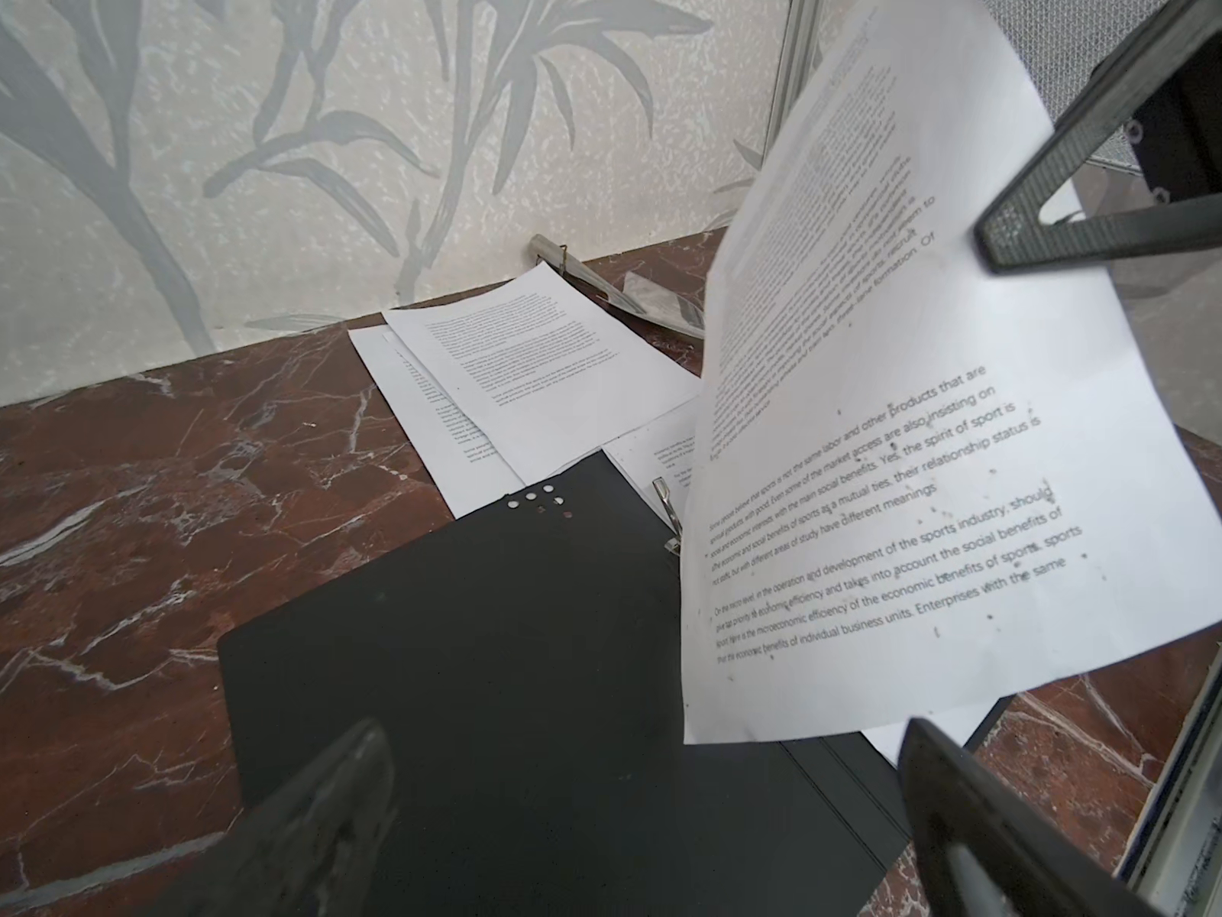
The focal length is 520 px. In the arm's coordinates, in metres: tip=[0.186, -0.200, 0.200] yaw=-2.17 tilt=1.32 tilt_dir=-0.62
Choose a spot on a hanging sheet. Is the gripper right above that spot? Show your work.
Hanging sheet: at (904, 477)
Where the gripper would land: below the picture
Error right in the picture ≈ 0.089 m
Error up in the picture ≈ 0.085 m
Picture right, in the arm's axes = (cos(yaw), sin(yaw)) = (cos(-2.17), sin(-2.17)) = (-0.564, -0.826)
Picture up, in the arm's axes = (-sin(yaw), cos(yaw)) = (0.826, -0.564)
Move = error right × picture right + error up × picture up = 0.089 × (-0.564, -0.826) + 0.085 × (0.826, -0.564) = (0.020, -0.121) m
New position = tip + move = (0.186, -0.200) + (0.020, -0.121) = (0.206, -0.321) m
Length of the move = √(0.020² + (-0.121)²) = 0.123 m
Lined up (within 0.02 m)? 0.123 ≥ 0.02, so no
